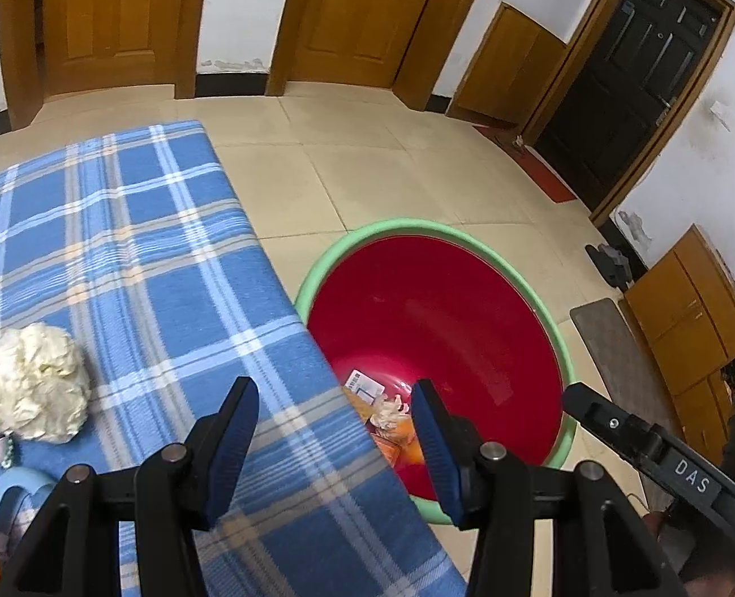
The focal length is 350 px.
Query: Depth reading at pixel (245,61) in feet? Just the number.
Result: 4
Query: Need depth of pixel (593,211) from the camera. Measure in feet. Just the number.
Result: 7
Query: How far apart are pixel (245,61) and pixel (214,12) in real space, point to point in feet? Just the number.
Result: 1
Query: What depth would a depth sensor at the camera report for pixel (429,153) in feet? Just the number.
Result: 5
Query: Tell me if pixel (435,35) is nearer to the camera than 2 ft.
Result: no
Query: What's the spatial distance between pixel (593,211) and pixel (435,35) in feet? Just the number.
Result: 5
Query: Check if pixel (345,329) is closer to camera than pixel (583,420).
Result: no
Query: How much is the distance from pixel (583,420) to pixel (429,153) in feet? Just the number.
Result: 5
